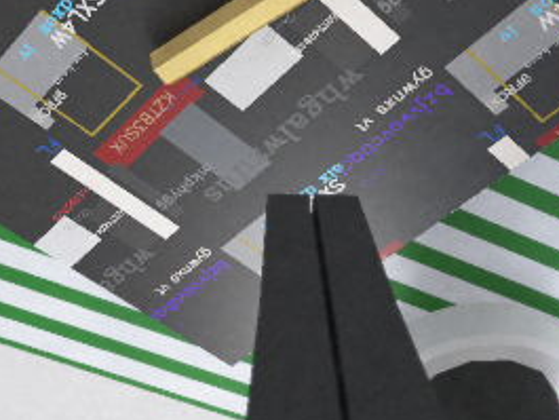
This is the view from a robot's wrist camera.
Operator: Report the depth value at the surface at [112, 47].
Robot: 0.162 m.
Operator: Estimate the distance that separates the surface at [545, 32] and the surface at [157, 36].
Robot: 0.083 m.
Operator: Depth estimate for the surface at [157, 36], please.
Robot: 0.160 m.
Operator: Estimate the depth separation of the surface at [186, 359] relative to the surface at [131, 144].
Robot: 0.192 m.
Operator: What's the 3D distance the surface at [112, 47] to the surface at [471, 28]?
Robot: 0.077 m.
